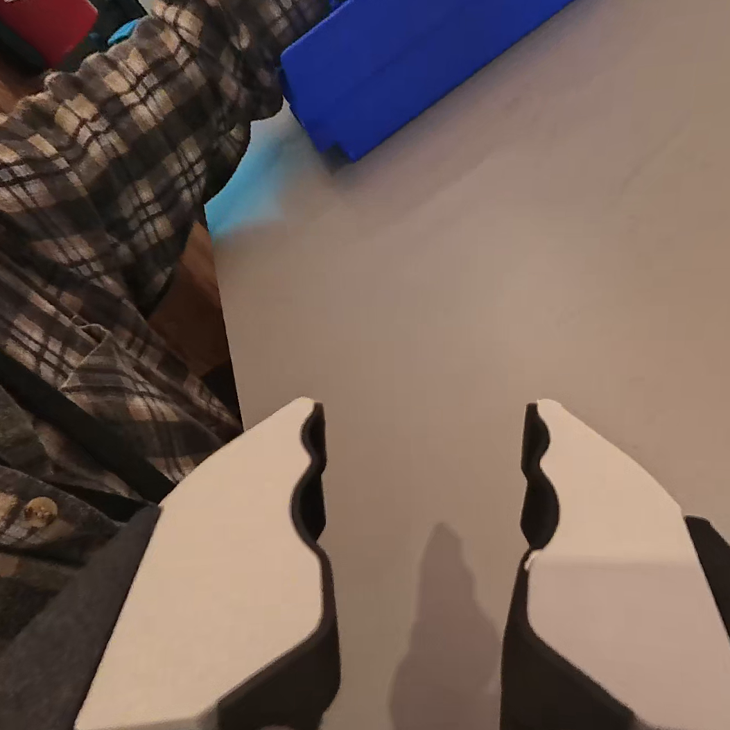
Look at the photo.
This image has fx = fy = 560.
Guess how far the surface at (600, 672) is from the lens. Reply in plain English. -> Looks like 6 cm.
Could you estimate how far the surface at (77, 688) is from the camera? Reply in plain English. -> 6 cm or so.
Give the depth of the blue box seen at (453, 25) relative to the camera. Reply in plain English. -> Roughly 48 cm.
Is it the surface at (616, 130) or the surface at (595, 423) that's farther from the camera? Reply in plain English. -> Probably the surface at (616, 130).
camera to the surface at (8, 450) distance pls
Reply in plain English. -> Depth: 30 cm.
